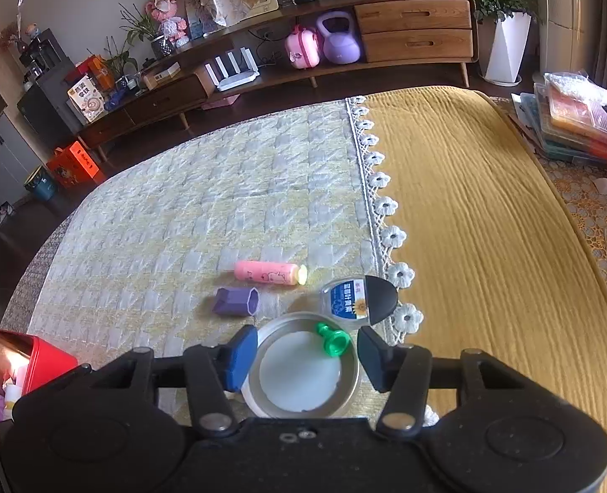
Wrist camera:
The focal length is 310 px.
What's the depth of the surface at (273, 176) in this frame? Report lengths in metres. Roughly is fine.
=> Approx. 0.33 m
What's the depth of the surface at (246, 0) in this frame? Report lengths in metres. Roughly is fine.
=> Approx. 1.18 m
What's the depth of the surface at (46, 301) in this frame? Report lengths in metres. Roughly is fine.
=> Approx. 0.35 m
What's the depth of the surface at (94, 294) in this frame? Report lengths in metres. Roughly is fine.
=> Approx. 0.32 m
What's the depth of the surface at (550, 355) in this frame? Report lengths in metres. Roughly is fine.
=> Approx. 0.15 m
What's the depth of the surface at (53, 231) in this frame? Report lengths in metres. Roughly is fine.
=> Approx. 1.65 m
